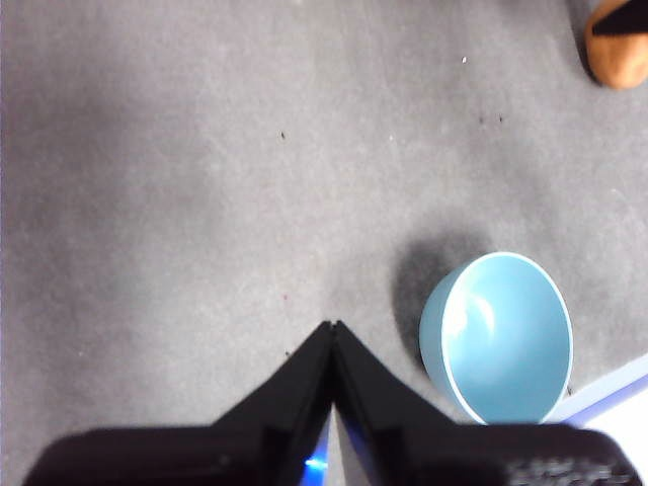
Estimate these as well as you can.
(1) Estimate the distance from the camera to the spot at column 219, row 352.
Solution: 281mm
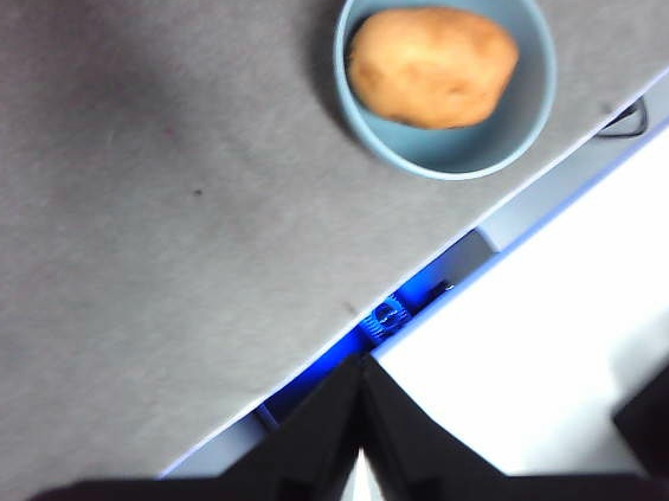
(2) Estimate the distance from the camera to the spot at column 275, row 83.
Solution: 315mm
